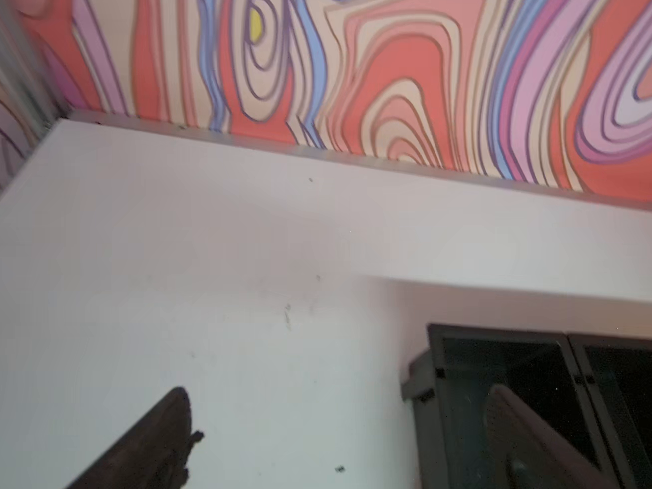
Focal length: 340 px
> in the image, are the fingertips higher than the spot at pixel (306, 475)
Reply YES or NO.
YES
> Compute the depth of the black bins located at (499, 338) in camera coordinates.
27.2 cm
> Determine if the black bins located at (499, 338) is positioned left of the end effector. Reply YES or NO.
NO
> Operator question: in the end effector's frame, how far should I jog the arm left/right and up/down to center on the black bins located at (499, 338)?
right 13.6 cm and down 11.6 cm
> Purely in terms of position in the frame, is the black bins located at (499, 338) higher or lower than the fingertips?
higher
